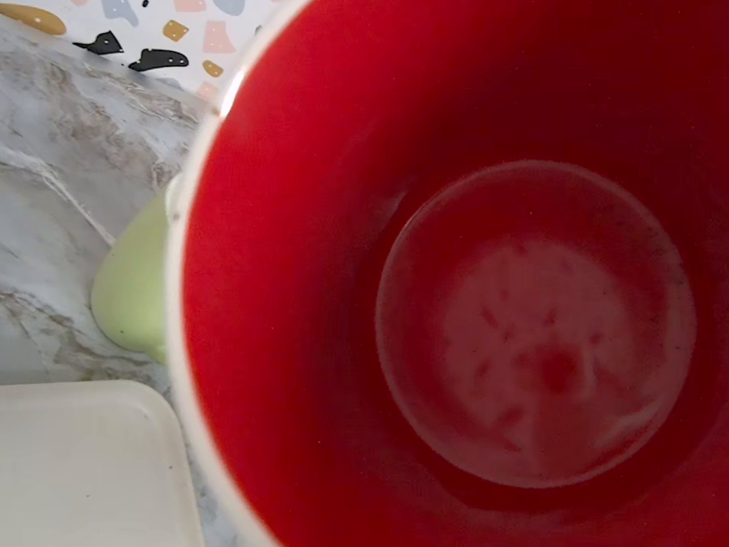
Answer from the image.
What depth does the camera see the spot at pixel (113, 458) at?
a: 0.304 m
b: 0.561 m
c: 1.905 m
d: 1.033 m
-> a
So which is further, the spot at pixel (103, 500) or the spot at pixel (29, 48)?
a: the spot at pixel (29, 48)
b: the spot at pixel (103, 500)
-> a
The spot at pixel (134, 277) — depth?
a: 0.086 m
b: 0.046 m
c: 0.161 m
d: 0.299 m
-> d
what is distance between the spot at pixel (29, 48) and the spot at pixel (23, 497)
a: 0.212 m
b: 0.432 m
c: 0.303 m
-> c
